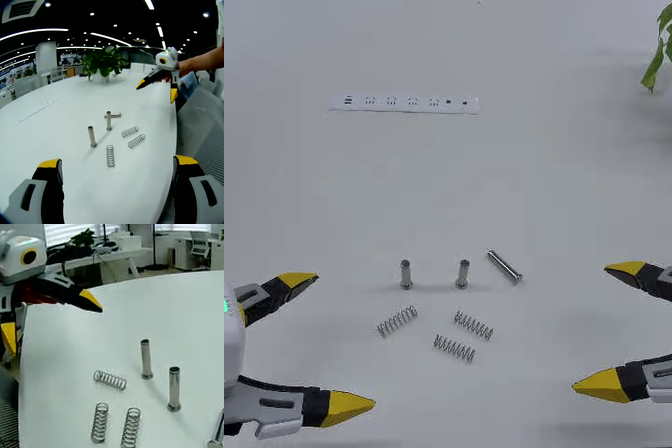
What's the z-distance of the point at 104,368 from the camera? Report lengths in centimetres.
Answer: About 37.0 cm
If I'm looking through this camera, how far away is the point at 10,316? Report lengths in centimetres.
Answer: About 33.5 cm
How much deeper does the point at 184,384 sit in the image than the point at 114,428? Report lengths in centimetres.
Answer: About 4.9 cm
Give me the depth of the point at 211,253. Report lengths in centimetres.
Answer: About 375.2 cm
What's the camera depth reading for the point at 44,400? Report lengths in centimetres.
Answer: About 32.2 cm
What's the distance to the point at 152,417 from the camera position? Report lengths in centimetres.
Answer: About 25.9 cm
What distance separates the point at 44,400 from the point at 10,316? Report lengths in centimetres.
Answer: About 14.0 cm
